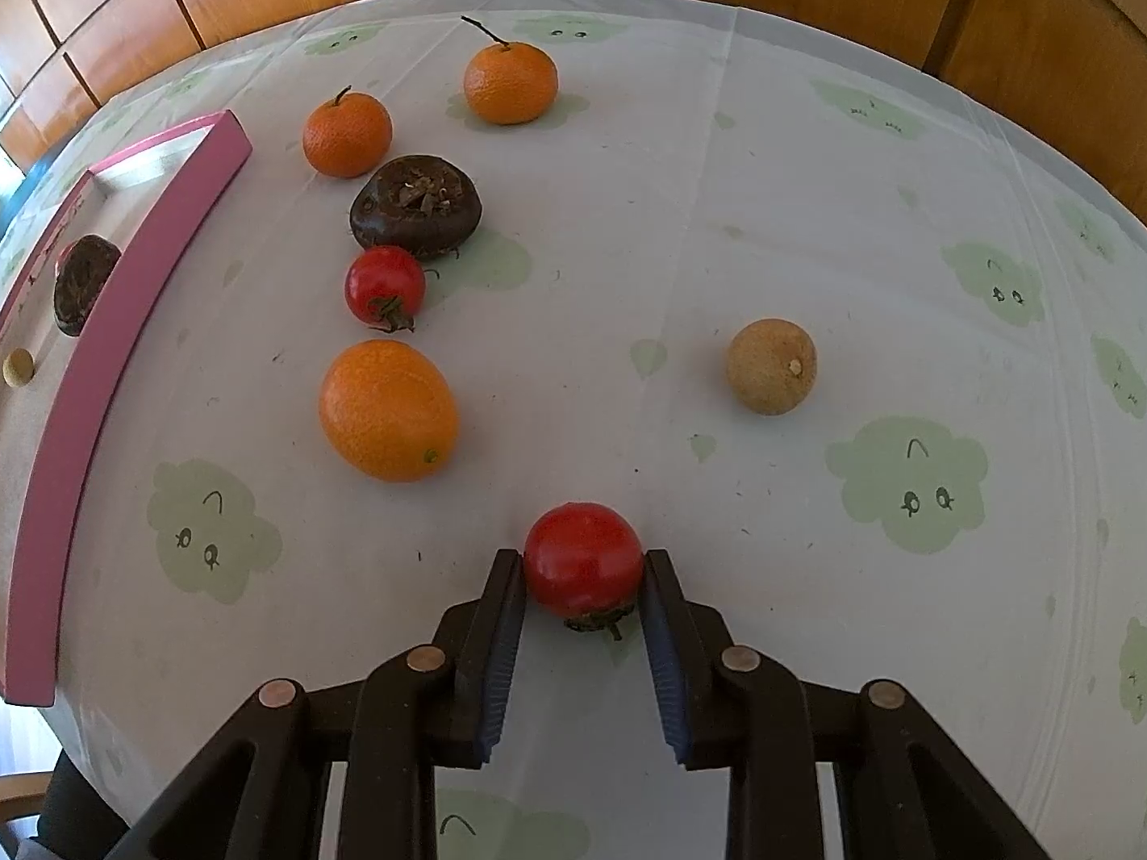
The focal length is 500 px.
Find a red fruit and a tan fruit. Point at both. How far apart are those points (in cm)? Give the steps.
Red fruit: pixel (582, 555), depth ≈ 10.5 cm
Tan fruit: pixel (771, 366), depth ≈ 12.2 cm
Offset in the image plane ≈ 6.6 cm
Depth offset = 12.2 − 10.5 = 1.7 cm
Distance = √(offset in the image plane² + depth offset²) = √(6.6² + 1.7²) = 6.8 cm
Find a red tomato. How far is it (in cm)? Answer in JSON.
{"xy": [385, 278], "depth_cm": 13.6}
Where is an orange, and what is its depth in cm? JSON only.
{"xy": [389, 417], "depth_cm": 11.3}
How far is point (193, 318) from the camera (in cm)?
15.8
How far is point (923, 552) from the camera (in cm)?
12.1
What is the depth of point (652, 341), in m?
0.147
